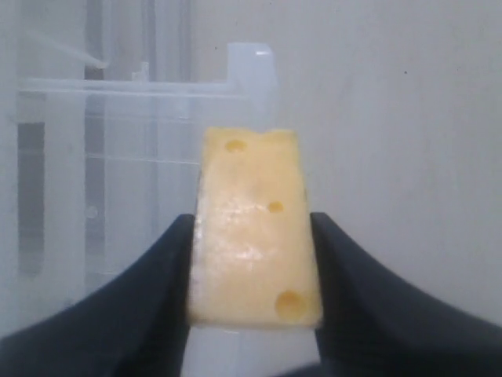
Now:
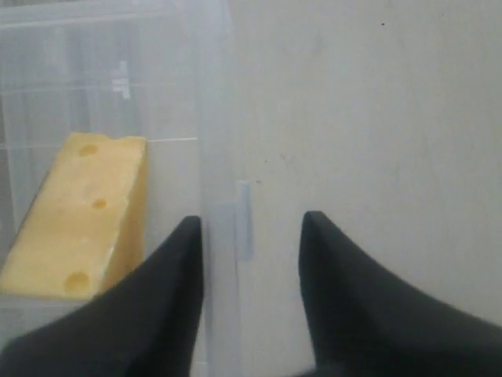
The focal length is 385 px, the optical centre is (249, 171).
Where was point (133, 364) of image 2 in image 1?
on the gripper
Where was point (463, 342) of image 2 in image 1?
on the gripper
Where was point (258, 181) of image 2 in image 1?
hidden
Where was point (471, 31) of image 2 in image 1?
[486, 83]
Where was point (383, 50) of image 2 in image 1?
[406, 93]
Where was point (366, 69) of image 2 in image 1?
[390, 108]
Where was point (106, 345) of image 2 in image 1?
on the gripper
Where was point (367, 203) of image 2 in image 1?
[380, 224]
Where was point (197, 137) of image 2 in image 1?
hidden
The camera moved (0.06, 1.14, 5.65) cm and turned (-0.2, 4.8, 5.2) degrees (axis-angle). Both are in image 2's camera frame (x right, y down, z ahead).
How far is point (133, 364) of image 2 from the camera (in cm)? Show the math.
Same point in image 1: it moves with the camera, so can't triangulate
Estimated depth ~ 5.9 cm
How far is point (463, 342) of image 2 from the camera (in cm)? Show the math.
Same point in image 1: it moves with the camera, so can't triangulate
Estimated depth ~ 5.8 cm
